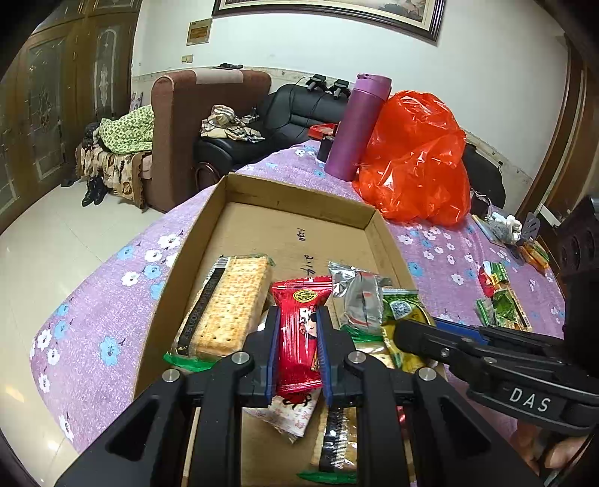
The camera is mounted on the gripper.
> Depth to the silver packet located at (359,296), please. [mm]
approx. 186 mm
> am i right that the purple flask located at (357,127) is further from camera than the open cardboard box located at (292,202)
yes
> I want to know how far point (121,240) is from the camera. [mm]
approx. 1134 mm
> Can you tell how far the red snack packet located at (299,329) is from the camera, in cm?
approx. 10.7 cm
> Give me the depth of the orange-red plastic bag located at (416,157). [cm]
approx. 31.7 cm
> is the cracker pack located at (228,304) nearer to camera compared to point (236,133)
yes
